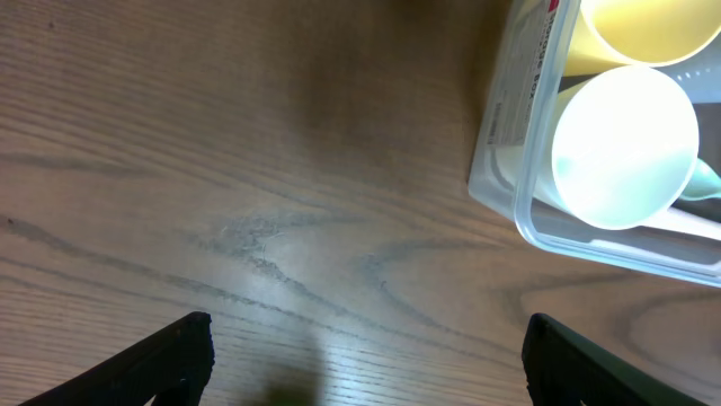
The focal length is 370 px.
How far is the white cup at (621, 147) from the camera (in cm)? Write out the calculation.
Actual size ≈ 7.6 cm
Edge pixels: (601, 228), (642, 67)
Apparent size = √((642 − 601)² + (228 − 67)²) = 166 px
Depth = focal length × actual size / apparent size = 370 × 7.6 / 166 = 16.9 cm
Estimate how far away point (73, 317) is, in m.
0.250
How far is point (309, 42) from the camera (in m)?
0.237
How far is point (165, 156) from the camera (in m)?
0.239
